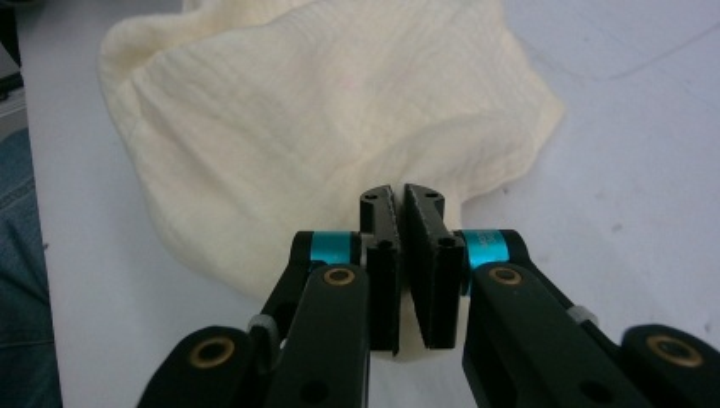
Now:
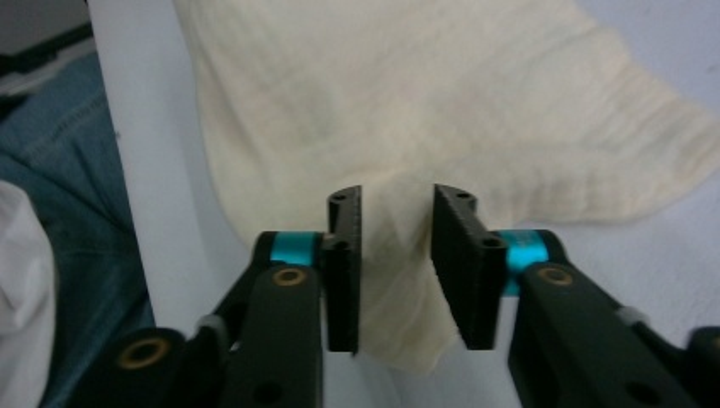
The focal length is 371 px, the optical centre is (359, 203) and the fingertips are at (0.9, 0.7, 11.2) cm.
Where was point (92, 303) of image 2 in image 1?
[22, 395]
